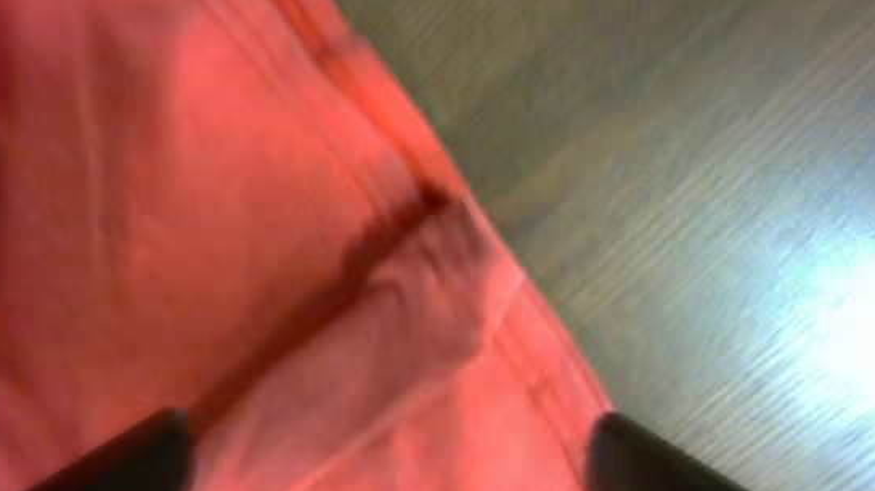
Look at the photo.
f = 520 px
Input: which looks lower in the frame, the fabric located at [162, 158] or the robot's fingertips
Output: the robot's fingertips
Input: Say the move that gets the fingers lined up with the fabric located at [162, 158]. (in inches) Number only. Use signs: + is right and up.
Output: (-2.9, 1.0)
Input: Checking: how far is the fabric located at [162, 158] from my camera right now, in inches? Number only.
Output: 6.7
